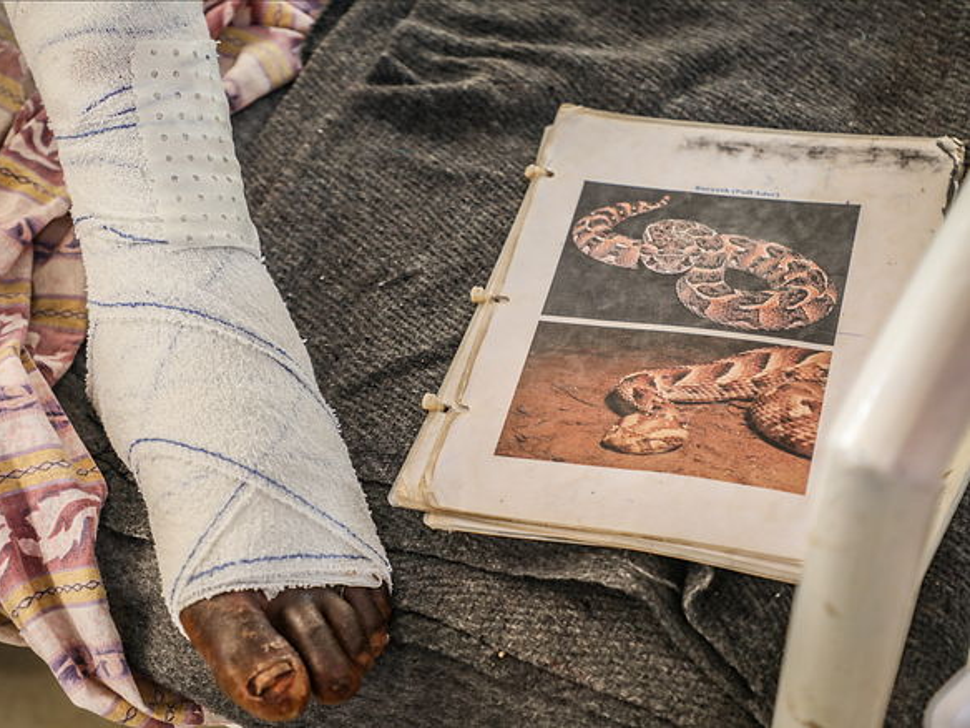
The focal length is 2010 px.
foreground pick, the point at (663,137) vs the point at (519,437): The point at (519,437).
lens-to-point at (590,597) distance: 93.2 centimetres.
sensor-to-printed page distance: 102.3 centimetres.
